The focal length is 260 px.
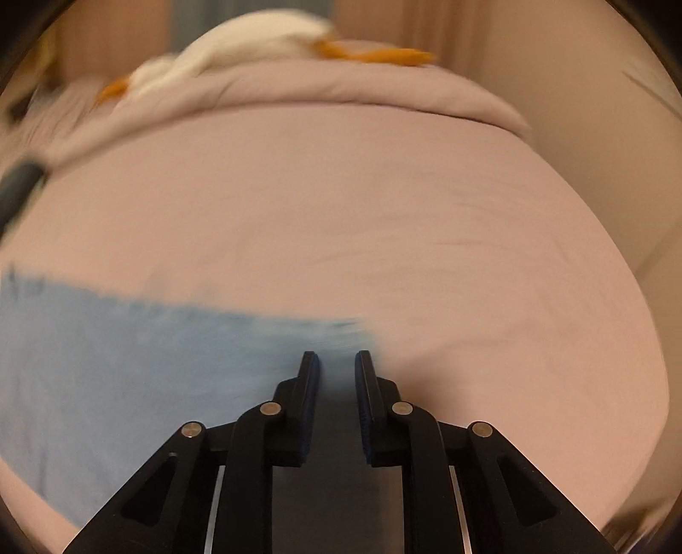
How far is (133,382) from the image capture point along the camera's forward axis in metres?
0.118

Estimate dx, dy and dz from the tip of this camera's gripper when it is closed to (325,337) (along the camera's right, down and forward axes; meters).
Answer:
(-0.009, -0.012, 0.017)

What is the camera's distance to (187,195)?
0.232 meters

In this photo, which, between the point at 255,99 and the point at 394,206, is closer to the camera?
the point at 394,206

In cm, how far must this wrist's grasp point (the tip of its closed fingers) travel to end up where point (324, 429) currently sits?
3.4

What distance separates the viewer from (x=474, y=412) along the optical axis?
12.7 cm

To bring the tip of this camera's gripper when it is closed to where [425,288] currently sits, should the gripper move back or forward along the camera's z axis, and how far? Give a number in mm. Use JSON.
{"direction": "forward", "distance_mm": 44}

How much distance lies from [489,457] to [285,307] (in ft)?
0.428

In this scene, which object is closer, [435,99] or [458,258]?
[458,258]

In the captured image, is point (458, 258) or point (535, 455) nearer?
point (535, 455)

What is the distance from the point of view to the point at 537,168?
0.357 m

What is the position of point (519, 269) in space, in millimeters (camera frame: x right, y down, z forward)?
(159, -21, 195)

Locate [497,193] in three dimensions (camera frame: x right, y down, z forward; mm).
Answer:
(193, -122, 266)

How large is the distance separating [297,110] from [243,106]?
125mm

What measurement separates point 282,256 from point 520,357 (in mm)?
182

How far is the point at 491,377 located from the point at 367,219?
0.501 feet

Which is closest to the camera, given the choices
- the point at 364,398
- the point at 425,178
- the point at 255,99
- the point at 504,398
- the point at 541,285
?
the point at 364,398

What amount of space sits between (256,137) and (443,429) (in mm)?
400

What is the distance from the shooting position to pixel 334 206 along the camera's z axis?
8.62 inches

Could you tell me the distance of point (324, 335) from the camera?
14.6cm

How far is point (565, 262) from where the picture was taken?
0.208 m

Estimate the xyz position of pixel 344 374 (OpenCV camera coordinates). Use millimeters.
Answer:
(2, 43, 135)

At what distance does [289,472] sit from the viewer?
10.3cm

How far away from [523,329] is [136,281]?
0.296 meters

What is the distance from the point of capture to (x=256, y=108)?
0.416m

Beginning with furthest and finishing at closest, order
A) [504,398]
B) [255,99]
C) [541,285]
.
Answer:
[255,99]
[541,285]
[504,398]

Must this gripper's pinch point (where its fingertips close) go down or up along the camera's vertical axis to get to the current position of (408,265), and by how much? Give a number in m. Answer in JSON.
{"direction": "up", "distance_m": 0.056}
